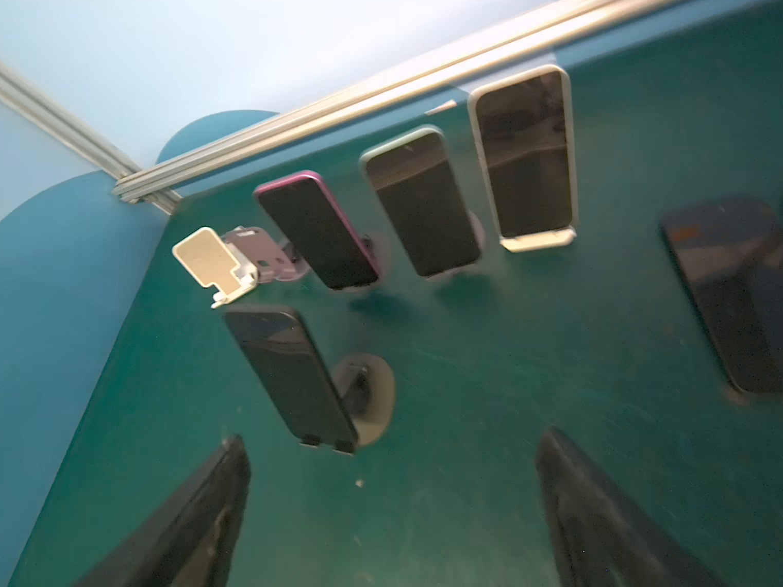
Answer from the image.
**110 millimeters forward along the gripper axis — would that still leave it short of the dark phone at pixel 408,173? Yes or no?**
Yes

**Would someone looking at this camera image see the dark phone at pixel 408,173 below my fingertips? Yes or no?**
No.

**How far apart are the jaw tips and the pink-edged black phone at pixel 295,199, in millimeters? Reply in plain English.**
Measured at the fingertips, my distance to the pink-edged black phone at pixel 295,199 is 254 millimeters.

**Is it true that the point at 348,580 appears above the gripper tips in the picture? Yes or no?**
No.

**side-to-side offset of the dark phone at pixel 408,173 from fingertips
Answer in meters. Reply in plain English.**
The horizontal offset in the image from the tool tip to the dark phone at pixel 408,173 is 0.022 meters to the right.

